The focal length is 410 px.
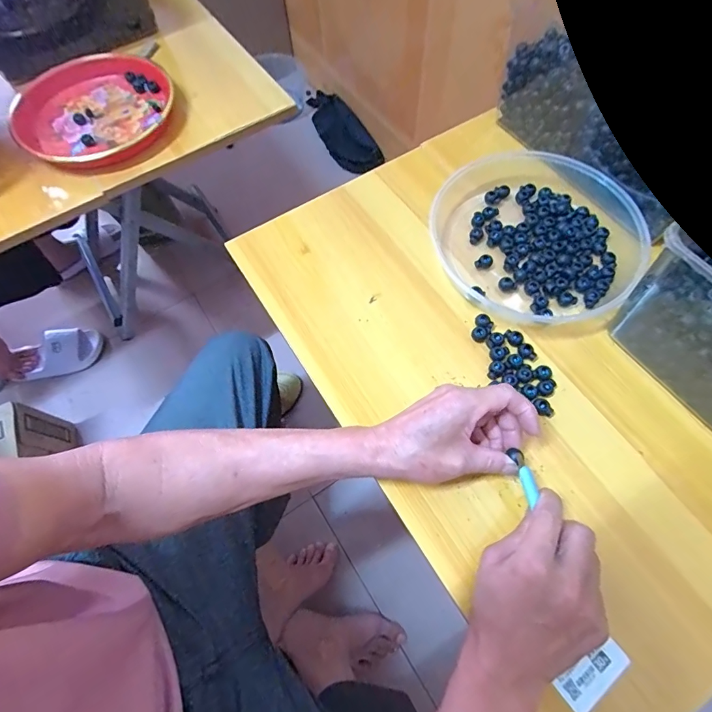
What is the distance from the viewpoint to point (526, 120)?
1.743 ft

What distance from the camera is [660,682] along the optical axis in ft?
1.02

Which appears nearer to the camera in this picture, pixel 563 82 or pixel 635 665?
pixel 635 665

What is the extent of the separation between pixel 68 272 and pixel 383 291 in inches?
40.86

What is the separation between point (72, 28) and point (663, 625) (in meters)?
1.07

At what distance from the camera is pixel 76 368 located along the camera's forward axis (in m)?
0.98

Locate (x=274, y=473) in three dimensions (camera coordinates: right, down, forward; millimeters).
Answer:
(-67, 96, 335)

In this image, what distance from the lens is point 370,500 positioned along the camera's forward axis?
0.83m

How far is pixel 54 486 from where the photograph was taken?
27.3cm

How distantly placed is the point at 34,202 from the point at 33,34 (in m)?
0.30

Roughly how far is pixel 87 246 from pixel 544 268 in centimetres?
113.0

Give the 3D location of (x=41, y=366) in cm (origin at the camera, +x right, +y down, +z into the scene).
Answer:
(-75.0, 2.4, 97.5)

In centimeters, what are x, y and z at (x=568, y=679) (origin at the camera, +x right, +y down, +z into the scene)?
(16.4, 25.0, 31.6)

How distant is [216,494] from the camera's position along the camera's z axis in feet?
1.08

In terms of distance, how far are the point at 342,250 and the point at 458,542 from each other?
32.8 cm

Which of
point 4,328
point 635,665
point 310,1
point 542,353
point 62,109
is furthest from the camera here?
point 310,1

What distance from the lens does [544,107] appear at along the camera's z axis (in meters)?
0.50

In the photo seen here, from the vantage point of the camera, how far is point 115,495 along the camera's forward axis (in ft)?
1.03

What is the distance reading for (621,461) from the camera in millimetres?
381

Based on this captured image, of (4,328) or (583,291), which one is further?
(4,328)

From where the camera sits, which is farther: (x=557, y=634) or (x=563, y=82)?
(x=563, y=82)

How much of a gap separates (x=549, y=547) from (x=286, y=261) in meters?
0.39

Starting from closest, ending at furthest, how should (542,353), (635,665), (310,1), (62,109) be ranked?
(635,665) < (542,353) < (62,109) < (310,1)
